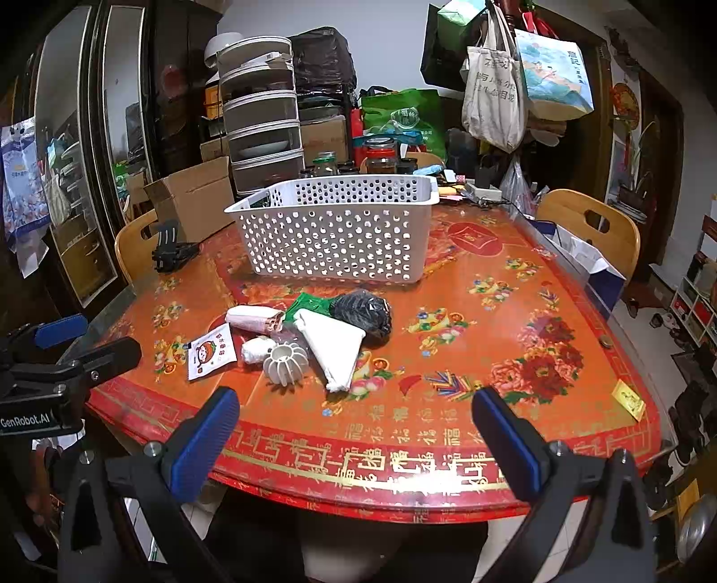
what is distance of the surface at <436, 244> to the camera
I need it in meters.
~0.487 meters
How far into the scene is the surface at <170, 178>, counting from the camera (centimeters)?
~48.4 centimeters
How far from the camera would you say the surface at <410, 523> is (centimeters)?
~15.5 centimeters
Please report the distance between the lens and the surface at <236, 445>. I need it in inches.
~8.1 inches
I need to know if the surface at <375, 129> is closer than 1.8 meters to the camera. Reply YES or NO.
YES
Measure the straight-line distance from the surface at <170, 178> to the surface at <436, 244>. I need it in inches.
~23.9 inches
